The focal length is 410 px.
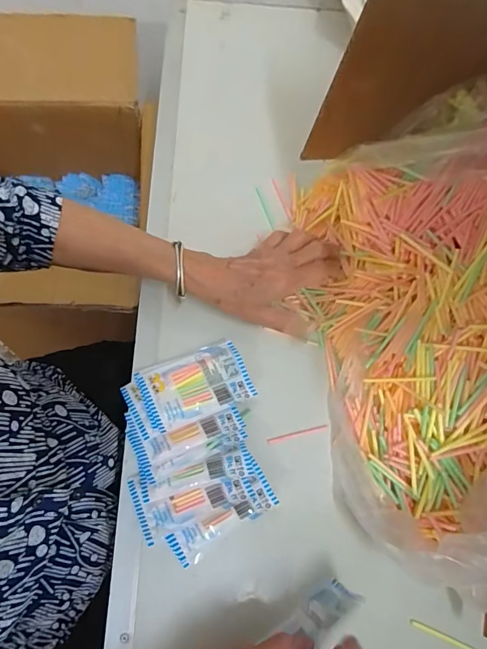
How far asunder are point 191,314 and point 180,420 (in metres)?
0.131

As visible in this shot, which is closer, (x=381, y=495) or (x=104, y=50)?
(x=381, y=495)

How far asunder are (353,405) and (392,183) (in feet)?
0.821

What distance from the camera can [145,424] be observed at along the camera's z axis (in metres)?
0.377

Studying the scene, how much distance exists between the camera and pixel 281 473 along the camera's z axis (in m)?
0.400

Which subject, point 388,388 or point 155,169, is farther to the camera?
point 155,169

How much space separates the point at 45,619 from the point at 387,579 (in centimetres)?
33.6

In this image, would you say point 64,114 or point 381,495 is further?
point 64,114

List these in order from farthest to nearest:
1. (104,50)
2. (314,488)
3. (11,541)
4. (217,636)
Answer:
(104,50), (314,488), (217,636), (11,541)

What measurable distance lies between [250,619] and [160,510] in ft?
0.458

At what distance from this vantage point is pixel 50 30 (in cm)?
67.3

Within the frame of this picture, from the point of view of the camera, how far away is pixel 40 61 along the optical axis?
67.5 cm

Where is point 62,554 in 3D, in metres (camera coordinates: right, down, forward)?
(-0.178, 0.228, 0.346)

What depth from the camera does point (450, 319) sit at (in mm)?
442

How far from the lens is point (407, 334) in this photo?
437 mm

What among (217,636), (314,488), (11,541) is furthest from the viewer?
(314,488)

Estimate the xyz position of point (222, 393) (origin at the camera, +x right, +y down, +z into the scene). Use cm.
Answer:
(-2.4, 7.5, 39.6)

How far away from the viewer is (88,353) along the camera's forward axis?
56.4 centimetres

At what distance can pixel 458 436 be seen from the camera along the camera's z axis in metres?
0.387

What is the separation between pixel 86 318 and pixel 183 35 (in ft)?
1.508

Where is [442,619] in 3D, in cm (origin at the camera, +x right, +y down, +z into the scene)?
(17.8, 27.3, 35.6)

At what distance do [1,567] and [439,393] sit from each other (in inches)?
15.94

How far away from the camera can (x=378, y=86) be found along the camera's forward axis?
0.450 m
